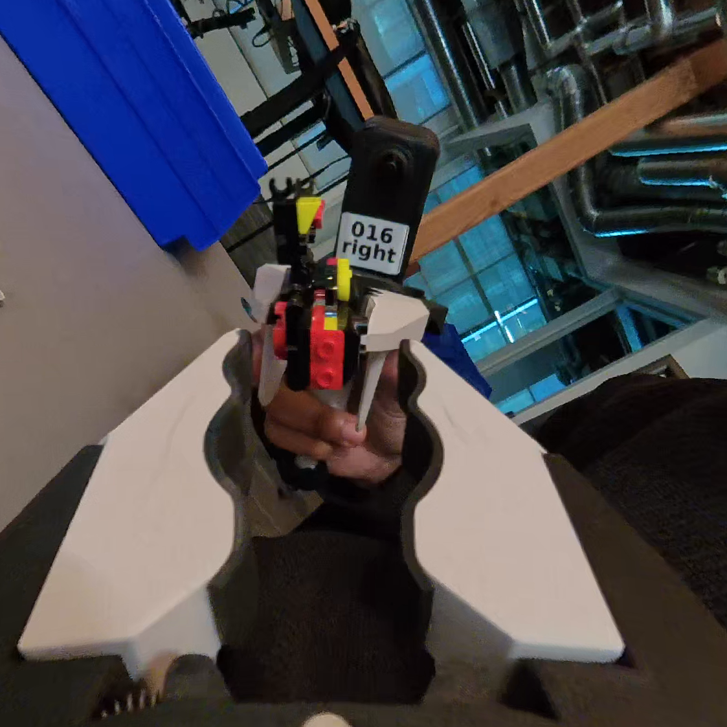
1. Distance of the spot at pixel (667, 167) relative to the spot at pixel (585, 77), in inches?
50.6
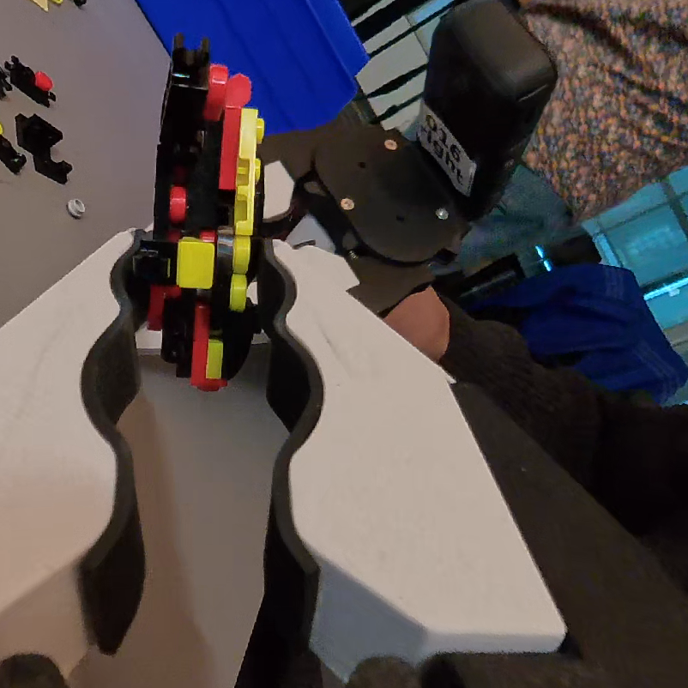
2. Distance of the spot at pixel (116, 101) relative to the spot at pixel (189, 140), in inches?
10.3
